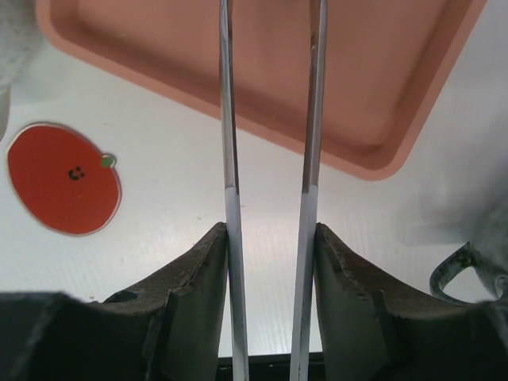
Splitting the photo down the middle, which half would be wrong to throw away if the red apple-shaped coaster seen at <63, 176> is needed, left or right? left
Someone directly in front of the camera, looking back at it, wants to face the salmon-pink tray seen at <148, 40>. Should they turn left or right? right
